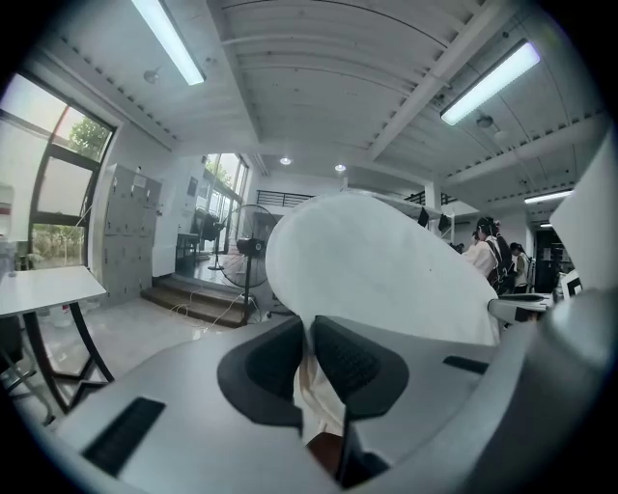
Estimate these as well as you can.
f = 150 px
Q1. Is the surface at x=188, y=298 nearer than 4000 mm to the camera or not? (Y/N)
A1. Y

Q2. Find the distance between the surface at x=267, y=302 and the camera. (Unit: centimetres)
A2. approximately 232.0 cm

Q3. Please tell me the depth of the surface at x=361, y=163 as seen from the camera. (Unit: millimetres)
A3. approximately 2445 mm

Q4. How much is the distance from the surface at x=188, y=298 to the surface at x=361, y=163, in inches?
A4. approximately 149.5 in

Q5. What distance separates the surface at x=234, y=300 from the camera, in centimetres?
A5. approximately 202.0 cm

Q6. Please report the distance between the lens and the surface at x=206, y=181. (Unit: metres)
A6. approximately 3.813 m

